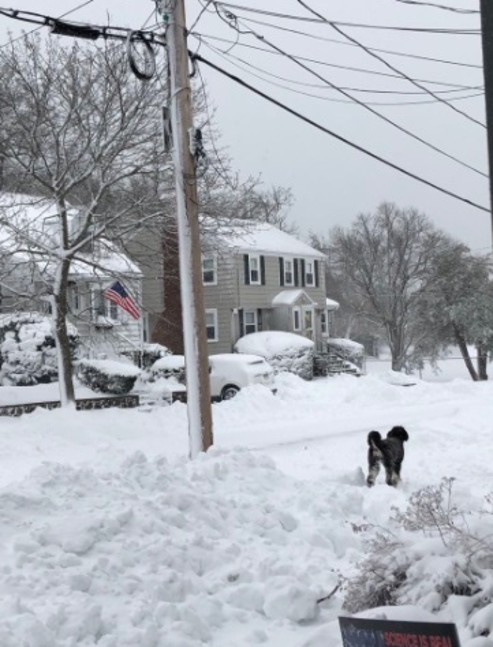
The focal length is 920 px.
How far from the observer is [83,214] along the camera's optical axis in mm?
17811

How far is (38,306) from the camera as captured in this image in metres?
19.5

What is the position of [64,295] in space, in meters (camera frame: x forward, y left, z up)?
(17.56, 3.52, 0.54)

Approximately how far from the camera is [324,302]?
37.7 m

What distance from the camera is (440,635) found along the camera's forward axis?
280 cm

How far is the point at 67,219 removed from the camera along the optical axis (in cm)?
1846

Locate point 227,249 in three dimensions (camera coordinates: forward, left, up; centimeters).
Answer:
(2010, 43, 163)

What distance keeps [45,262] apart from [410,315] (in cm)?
1937

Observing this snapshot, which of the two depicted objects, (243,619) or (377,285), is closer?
(243,619)

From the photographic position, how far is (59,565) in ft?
20.5

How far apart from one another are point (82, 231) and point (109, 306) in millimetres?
7317

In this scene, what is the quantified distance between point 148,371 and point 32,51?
8.02m

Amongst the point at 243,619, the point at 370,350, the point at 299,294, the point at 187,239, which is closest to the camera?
the point at 243,619

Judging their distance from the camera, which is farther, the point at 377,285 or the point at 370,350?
the point at 370,350

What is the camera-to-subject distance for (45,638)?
16.0 ft

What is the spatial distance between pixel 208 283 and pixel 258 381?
34.5ft

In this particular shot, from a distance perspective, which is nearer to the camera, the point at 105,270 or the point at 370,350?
the point at 105,270

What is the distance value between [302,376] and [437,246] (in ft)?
31.8

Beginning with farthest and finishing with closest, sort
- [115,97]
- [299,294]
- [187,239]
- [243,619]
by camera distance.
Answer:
[299,294], [115,97], [187,239], [243,619]

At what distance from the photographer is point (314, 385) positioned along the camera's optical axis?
80.9 feet

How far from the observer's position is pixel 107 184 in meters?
17.3

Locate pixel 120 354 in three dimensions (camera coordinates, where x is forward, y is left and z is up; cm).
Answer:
(2365, 327, -80)

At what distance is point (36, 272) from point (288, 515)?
11668 millimetres
